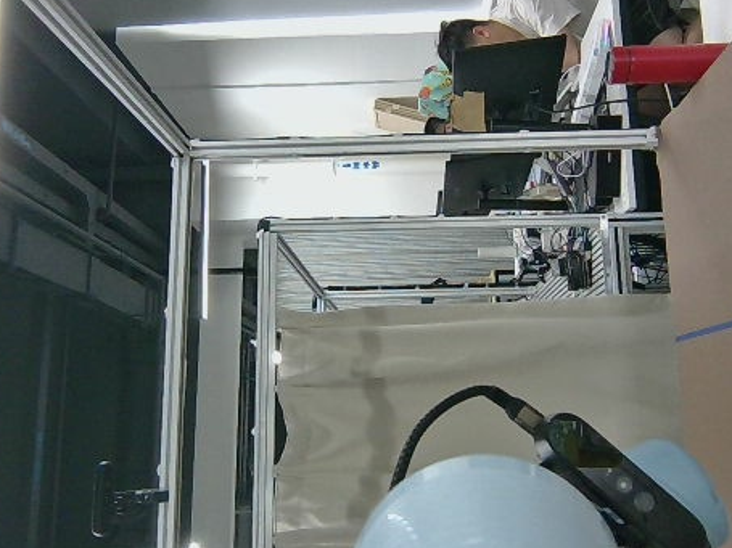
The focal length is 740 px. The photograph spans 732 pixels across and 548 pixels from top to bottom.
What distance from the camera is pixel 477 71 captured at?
85.11 inches

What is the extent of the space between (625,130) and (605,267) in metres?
0.686

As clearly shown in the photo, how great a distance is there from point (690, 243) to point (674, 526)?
3.200 feet

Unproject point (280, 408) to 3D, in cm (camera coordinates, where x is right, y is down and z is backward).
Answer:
(-22.6, 36.0, -199.0)

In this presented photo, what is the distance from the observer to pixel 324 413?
1957mm

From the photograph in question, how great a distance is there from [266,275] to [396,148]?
0.767m

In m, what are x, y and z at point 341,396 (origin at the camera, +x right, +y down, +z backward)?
(-0.063, 0.320, -1.951)

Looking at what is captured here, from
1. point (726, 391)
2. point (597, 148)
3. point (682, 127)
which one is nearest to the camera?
point (726, 391)

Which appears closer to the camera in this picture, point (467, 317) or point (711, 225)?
point (711, 225)

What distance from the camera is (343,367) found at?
6.410 ft

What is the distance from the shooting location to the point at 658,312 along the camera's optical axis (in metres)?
1.902

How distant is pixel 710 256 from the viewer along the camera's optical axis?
1.159 meters

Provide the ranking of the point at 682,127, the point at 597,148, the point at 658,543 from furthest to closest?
1. the point at 597,148
2. the point at 682,127
3. the point at 658,543

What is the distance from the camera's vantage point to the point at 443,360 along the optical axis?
6.340ft

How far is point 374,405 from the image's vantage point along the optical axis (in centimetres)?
194.0

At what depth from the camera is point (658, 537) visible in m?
0.370

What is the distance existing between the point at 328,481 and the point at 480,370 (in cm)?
48.3

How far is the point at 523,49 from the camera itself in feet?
6.894

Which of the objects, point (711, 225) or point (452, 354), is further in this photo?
point (452, 354)

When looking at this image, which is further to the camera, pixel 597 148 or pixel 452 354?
pixel 452 354

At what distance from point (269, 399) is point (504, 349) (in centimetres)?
62.6

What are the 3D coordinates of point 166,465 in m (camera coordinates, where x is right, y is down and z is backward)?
(-0.355, 0.341, -1.340)

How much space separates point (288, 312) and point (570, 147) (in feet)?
3.038
